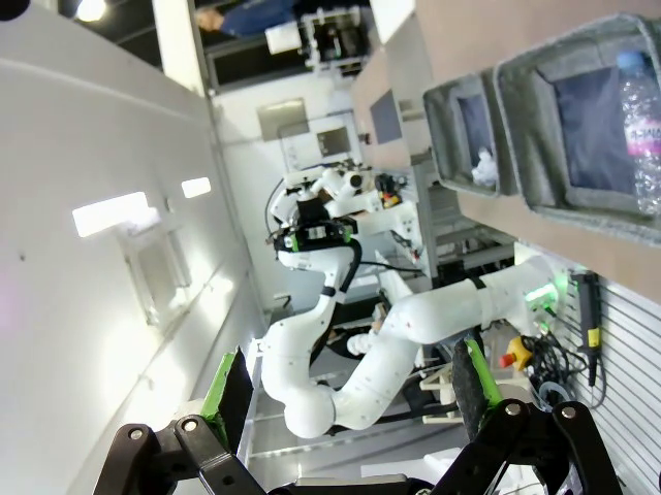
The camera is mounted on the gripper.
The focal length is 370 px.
* **point (111,143) depth (metres):** 2.65
* **distance to point (237,329) minus distance to point (112,163) (metres):** 2.08
* **camera-nearest of point (300,353) and point (447,250):** point (300,353)
* **straight-line distance point (137,99) to point (111,143) (metres):** 0.87
* **point (137,99) rearward offset from point (73,162) (metres):** 1.10
* **point (112,163) to point (73,162) dist (metres):** 0.52
